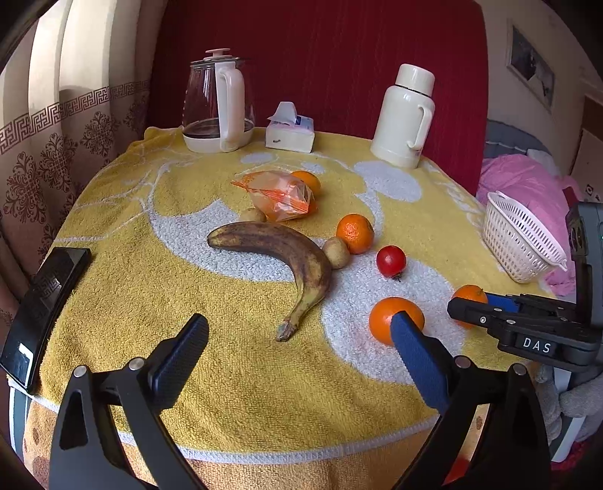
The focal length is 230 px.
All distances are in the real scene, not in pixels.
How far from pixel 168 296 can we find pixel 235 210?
13.1cm

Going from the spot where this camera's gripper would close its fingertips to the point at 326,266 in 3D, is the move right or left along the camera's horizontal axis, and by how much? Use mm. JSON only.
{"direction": "right", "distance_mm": 22}

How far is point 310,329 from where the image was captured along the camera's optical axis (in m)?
0.16

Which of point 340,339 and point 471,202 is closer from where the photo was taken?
point 340,339

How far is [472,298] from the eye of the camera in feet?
0.51

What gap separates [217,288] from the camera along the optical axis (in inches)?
7.05

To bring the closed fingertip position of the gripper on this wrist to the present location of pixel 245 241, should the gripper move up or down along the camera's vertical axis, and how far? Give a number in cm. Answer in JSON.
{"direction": "up", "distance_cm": 4.1}

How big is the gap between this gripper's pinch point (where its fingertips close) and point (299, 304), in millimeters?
38

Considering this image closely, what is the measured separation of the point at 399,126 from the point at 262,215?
39.2 centimetres

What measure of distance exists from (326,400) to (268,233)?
14.1cm

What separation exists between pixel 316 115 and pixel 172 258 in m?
0.89

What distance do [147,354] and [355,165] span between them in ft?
1.39

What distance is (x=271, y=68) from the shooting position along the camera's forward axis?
0.73m

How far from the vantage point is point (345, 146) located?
49.1cm

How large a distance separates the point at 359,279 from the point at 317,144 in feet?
1.21

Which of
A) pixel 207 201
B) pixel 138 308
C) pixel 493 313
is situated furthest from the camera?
pixel 207 201

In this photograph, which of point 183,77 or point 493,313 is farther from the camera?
point 183,77

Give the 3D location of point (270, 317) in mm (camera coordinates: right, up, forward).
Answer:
(-22, -51, 167)

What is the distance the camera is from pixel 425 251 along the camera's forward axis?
24.9 centimetres

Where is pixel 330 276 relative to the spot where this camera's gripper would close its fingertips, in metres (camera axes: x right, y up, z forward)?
(0.025, 0.012, 0.055)

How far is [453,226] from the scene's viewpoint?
306 mm

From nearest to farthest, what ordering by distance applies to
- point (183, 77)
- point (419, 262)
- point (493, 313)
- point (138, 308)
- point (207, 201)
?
1. point (493, 313)
2. point (138, 308)
3. point (419, 262)
4. point (207, 201)
5. point (183, 77)

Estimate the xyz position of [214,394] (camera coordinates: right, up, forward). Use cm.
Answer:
(-5.2, -8.9, 11.5)

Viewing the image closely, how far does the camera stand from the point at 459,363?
6.2 cm

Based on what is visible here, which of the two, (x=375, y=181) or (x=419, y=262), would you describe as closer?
(x=419, y=262)

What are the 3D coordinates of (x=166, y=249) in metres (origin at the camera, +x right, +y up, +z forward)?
(-0.131, -0.001, 0.201)

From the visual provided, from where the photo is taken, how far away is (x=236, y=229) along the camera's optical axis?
0.20 m
